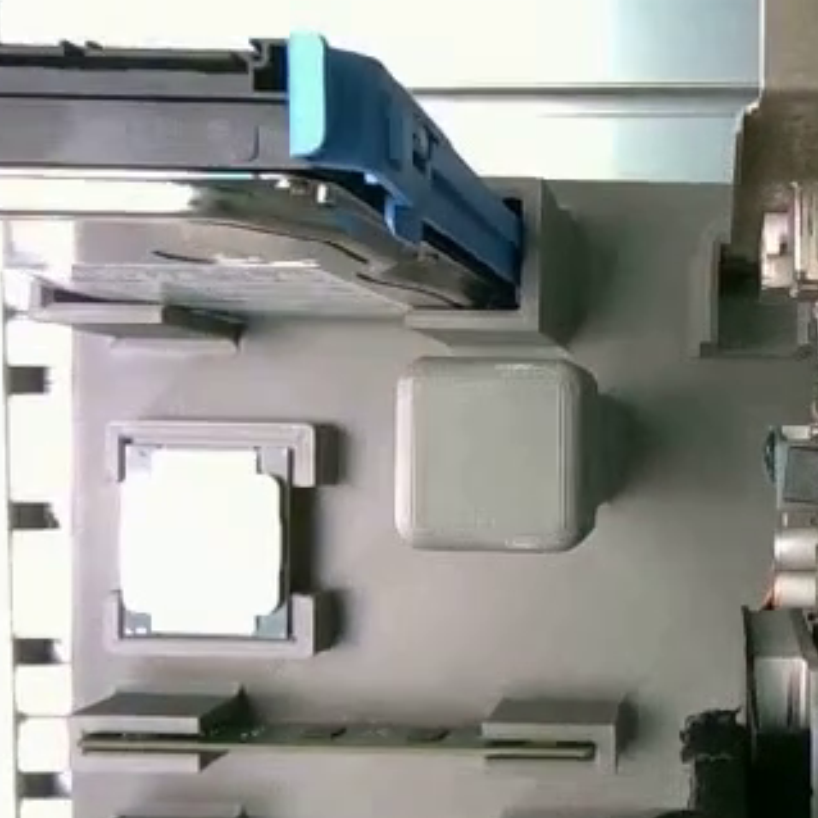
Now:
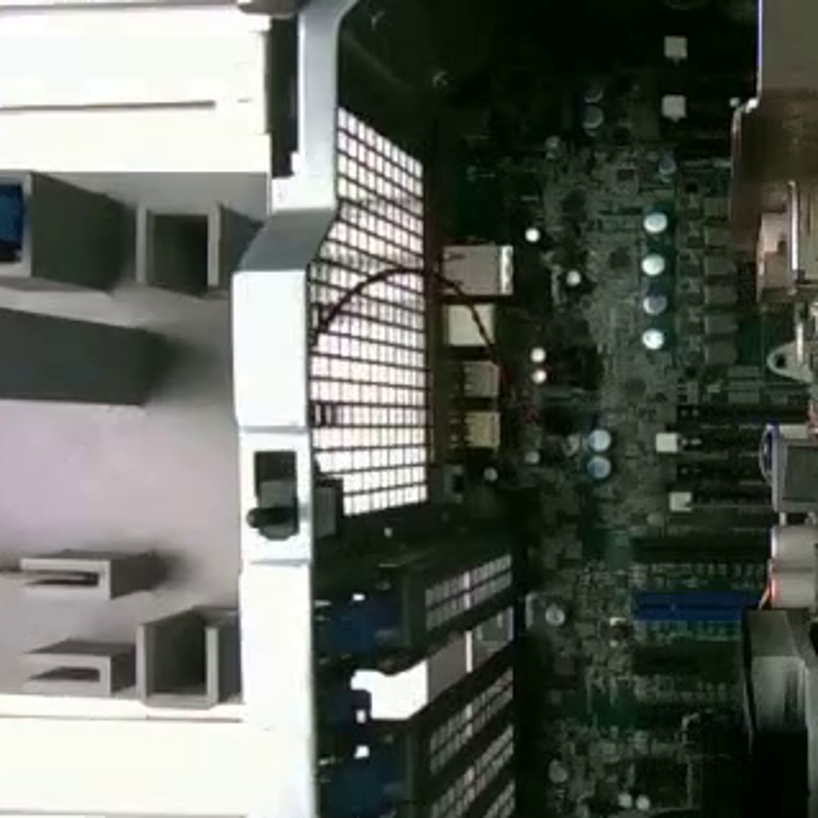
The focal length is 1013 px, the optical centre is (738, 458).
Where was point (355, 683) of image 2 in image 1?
out of view
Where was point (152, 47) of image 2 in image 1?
[618, 11]
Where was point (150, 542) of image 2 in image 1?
[617, 687]
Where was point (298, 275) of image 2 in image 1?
out of view
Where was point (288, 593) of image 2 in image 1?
out of view
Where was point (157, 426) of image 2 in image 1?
[630, 530]
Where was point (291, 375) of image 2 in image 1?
out of view
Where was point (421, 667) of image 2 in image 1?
out of view
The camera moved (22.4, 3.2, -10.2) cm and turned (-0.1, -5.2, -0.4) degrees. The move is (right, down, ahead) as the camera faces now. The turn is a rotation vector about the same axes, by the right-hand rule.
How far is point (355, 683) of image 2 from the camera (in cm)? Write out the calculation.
Match in image 1: out of view, so can't triangulate
Depth by eye ≈ 26.3 cm
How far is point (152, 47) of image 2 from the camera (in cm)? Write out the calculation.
Match in image 1: (618, 11)
Lens distortion: too large to triangulate
Depth by eye ≈ 39.5 cm
